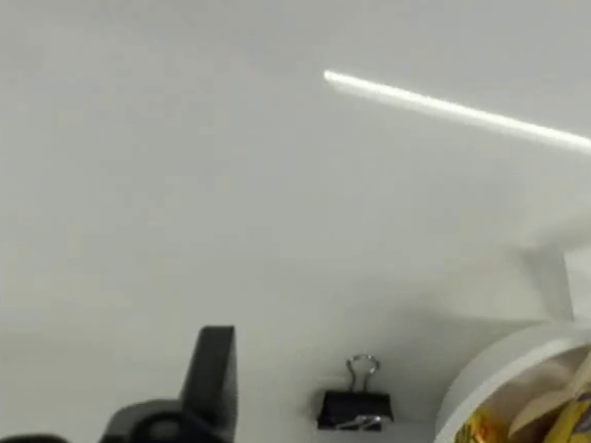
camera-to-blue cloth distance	not visible
the black binder clip located at x=353, y=409 → the surface at x=519, y=69 length	16.8 cm
